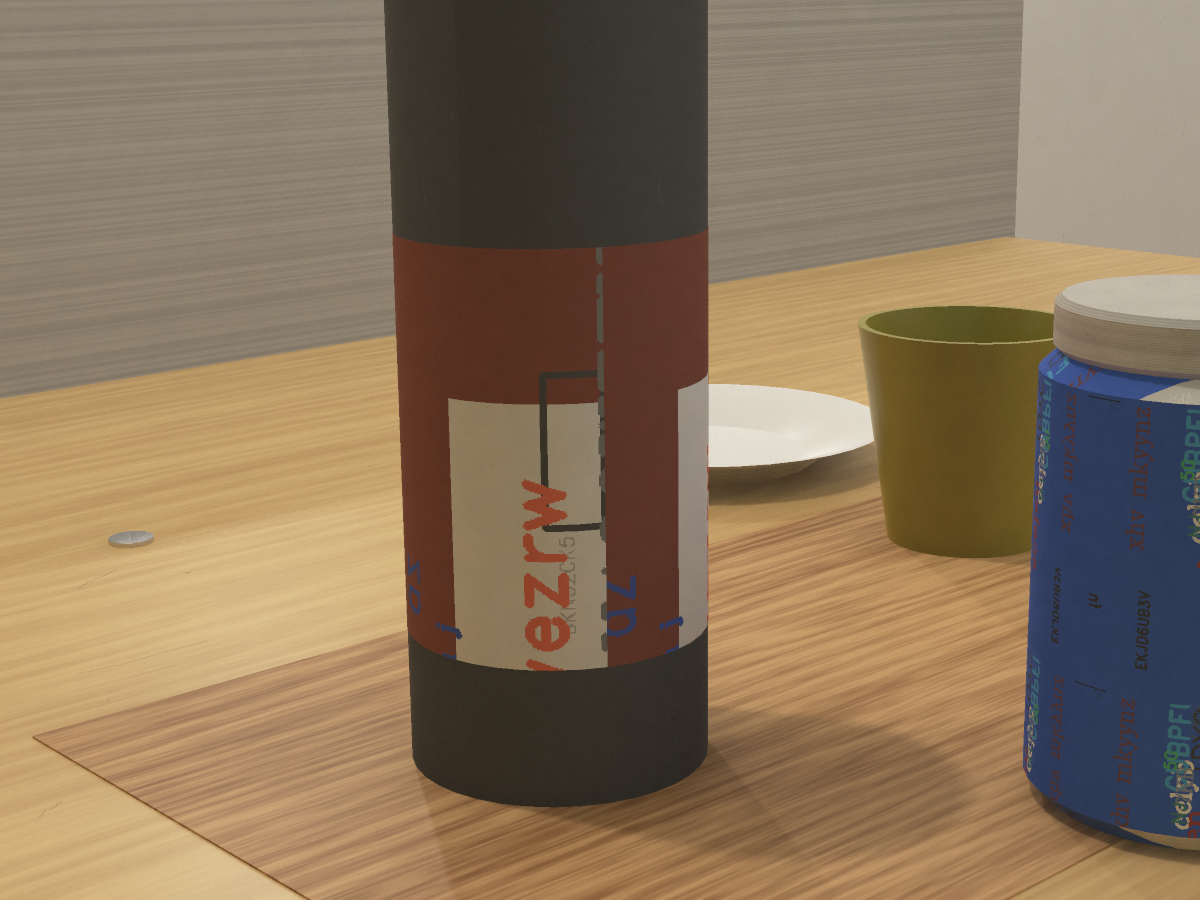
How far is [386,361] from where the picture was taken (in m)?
1.18

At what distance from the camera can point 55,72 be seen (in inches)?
42.36

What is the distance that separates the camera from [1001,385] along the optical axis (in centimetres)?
74.1

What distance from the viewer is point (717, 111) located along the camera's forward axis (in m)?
1.42

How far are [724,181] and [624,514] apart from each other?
937mm

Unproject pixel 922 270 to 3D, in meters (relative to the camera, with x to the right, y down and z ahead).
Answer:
(0.245, -0.137, 1.499)

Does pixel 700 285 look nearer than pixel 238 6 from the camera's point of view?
Yes

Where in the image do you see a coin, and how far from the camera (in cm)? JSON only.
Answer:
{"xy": [131, 539], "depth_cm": 80.4}

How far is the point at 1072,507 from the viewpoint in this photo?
0.51 meters

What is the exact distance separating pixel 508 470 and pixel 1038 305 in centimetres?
88.2

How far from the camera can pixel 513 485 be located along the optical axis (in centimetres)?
52.4

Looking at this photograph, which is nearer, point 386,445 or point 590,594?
point 590,594

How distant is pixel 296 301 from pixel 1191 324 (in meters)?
0.80

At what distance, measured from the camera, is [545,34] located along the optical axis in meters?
0.49

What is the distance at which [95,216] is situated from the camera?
3.630 ft

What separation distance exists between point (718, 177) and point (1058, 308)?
0.93 meters

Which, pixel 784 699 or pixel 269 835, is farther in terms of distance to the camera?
pixel 784 699

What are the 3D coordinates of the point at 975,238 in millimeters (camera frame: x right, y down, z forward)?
(314, -177, 1649)
